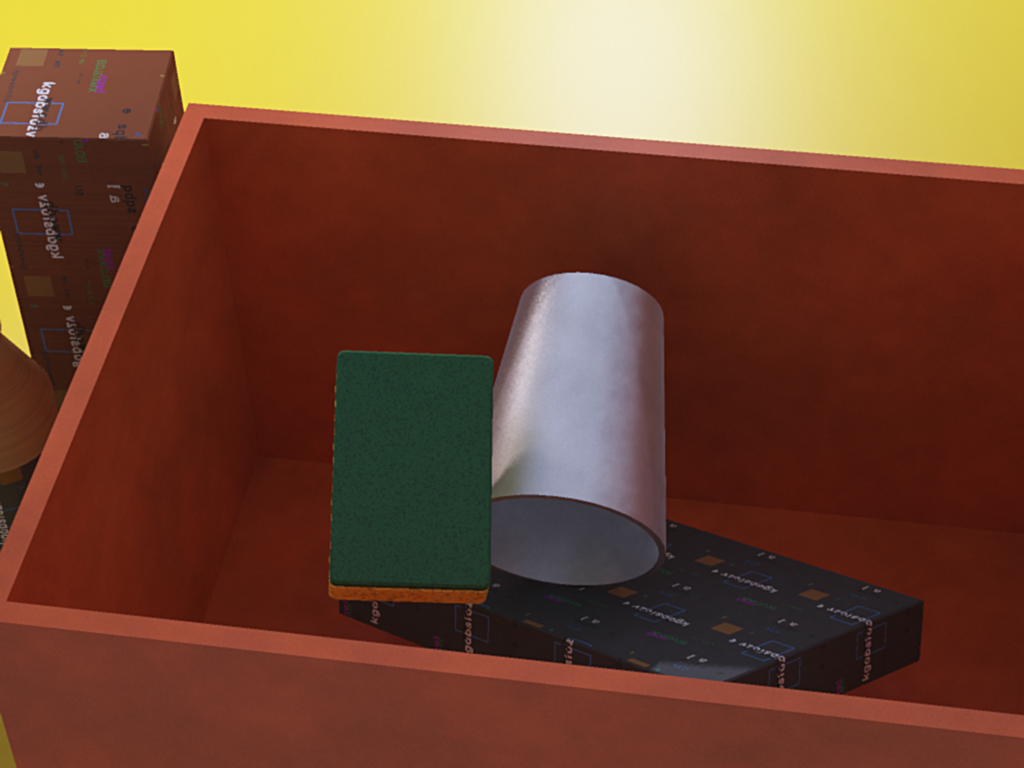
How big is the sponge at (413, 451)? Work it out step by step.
Physical size ≈ 9.9 cm
Opposite edges: (409, 601), (416, 353)
Size in the image = √((416 − 409)² + (601 − 353)²) = 248 px
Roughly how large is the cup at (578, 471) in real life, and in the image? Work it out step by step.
Physical size ≈ 13.4 cm
Opposite edges: (578, 273), (578, 587)
Size in the image = 587 − 273 = 314 px
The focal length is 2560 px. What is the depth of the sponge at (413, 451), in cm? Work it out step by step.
Depth = focal length × physical size ÷ size in the image = 2560 × 9.9 ÷ 248 = 102.2 cm
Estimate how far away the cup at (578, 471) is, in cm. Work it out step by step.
Depth = focal length × physical size ÷ size in the image = 2560 × 13.4 ÷ 314 = 109.2 cm
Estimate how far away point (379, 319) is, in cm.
119.9
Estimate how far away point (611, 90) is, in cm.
148.2
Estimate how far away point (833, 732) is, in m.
0.888
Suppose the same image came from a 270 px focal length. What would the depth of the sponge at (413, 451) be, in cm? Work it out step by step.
Depth = focal length × physical size ÷ size in the image = 270 × 9.9 ÷ 248 = 10.8 cm
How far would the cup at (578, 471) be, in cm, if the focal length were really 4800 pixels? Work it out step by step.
Depth = focal length × physical size ÷ size in the image = 4800 × 13.4 ÷ 314 = 204.8 cm
